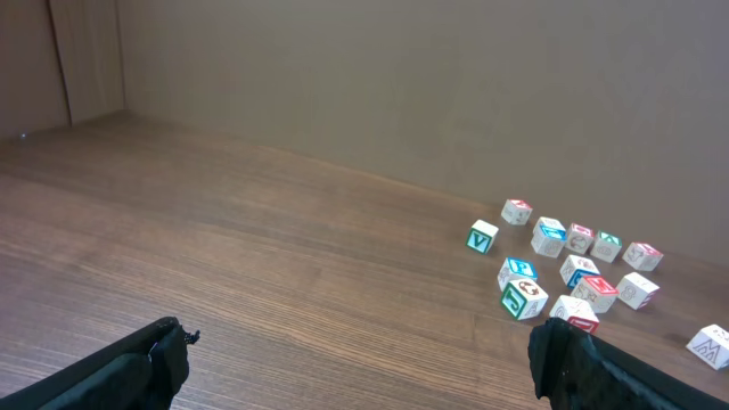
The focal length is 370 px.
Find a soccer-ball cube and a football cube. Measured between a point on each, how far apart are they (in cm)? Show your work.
Soccer-ball cube: pixel (641, 255), depth ≈ 52.2 cm
Football cube: pixel (594, 290), depth ≈ 41.0 cm
Difference across the image ≈ 14.1 cm
Depth difference = 52.2 - 41.0 = 11.2 cm
Distance = sqrt(difference across the image^2 + depth difference^2) = sqrt(14.1^2 + 11.2^2) = 18.0 cm
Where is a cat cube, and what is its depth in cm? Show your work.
Pixel: (525, 296)
Opposite edges: (508, 283), (538, 313)
Apparent span = sqrt((538 - 508)^2 + (313 - 283)^2) = 42 px
Physical span ≈ 4.2 cm
Depth = focal length * physical span / apparent span = 370 * 4.2 / 42 = 37.0 cm
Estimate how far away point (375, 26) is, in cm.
53.3
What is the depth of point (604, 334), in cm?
38.9
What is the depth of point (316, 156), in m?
0.649
